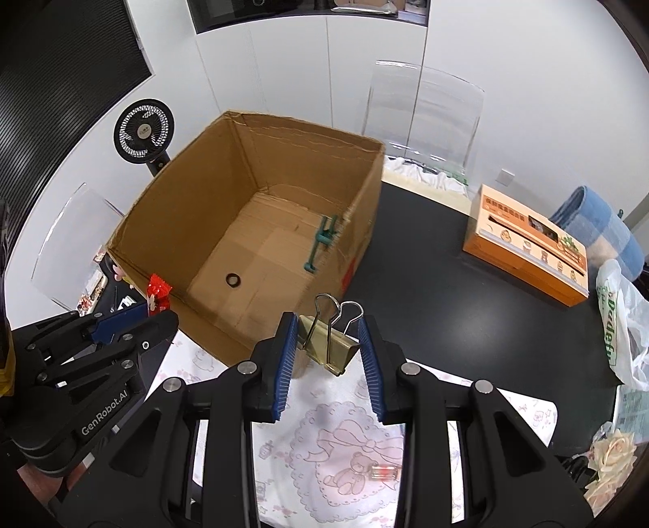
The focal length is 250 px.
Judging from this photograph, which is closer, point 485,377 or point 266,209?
point 485,377

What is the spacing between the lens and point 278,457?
30.7 centimetres

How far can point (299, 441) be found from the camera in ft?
1.050

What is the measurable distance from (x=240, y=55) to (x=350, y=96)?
677mm

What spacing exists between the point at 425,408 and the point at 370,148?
30.6cm

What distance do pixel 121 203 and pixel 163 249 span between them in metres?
1.200

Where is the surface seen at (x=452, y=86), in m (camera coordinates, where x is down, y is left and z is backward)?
(-0.649, -0.481, -0.695)

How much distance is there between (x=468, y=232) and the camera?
1.461 ft

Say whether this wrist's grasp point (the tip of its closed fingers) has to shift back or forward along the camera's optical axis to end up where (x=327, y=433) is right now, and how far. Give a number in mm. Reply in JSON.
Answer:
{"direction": "forward", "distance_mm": 196}

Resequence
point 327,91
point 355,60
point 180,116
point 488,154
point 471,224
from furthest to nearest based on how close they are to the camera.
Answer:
point 180,116
point 327,91
point 488,154
point 355,60
point 471,224

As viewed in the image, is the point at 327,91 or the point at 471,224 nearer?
the point at 471,224

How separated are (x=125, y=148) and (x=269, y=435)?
92.2 centimetres

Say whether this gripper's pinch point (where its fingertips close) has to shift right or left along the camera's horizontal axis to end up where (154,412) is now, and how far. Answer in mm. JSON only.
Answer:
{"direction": "left", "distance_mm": 52}

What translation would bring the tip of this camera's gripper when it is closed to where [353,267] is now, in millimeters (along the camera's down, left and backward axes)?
(-22, -42, -256)

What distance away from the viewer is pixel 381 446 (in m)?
0.308

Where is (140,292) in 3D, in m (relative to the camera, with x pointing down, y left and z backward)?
(0.036, 0.192, -0.206)

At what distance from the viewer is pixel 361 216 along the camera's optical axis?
27.7 centimetres

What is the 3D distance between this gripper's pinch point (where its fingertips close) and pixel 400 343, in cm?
30.2

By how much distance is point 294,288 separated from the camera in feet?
1.386

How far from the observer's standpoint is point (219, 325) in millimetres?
398

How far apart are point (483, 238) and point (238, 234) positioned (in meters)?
0.473

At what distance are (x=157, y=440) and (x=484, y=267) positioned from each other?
21.13 inches

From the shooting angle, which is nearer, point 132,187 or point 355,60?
point 355,60

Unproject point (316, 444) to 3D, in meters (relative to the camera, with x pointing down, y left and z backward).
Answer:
(0.297, 0.015, -0.317)

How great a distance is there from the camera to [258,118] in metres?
0.340

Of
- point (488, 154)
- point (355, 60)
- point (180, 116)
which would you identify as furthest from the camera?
point (180, 116)

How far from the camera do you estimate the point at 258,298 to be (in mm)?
418
